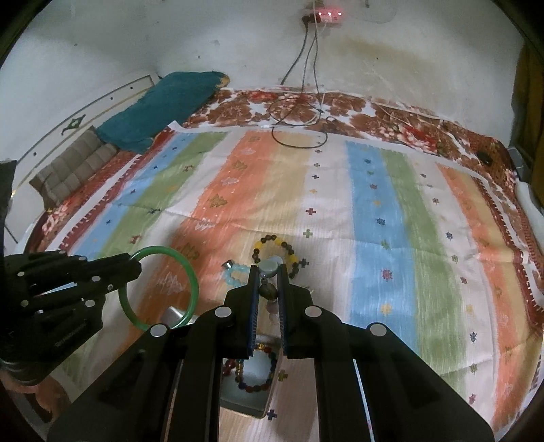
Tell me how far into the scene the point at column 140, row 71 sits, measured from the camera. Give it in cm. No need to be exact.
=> Estimated at 78 centimeters.
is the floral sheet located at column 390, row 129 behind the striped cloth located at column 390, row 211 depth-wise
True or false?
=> True.
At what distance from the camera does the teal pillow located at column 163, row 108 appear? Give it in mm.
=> 686 millimeters, roughly.
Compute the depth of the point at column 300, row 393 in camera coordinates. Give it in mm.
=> 189 millimeters or so.
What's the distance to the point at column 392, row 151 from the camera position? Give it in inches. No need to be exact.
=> The depth is 22 inches.
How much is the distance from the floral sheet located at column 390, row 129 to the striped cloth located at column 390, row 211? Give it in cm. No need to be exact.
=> Best guess: 48 centimeters.
